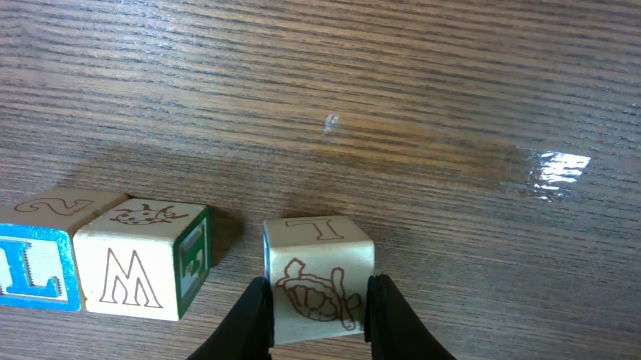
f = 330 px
Query: How far away from the viewer does the spot at x=39, y=110 sit in cm? A rough figure will do.
Result: 11 centimetres
Query: I need to know which of the spot at x=326, y=261 and the spot at x=206, y=184 is farther from the camera.
Result: the spot at x=206, y=184
Query: Next, the distance between the spot at x=272, y=345 and the spot at x=66, y=46. Answer in cm. A rough figure will do.
Result: 12 centimetres
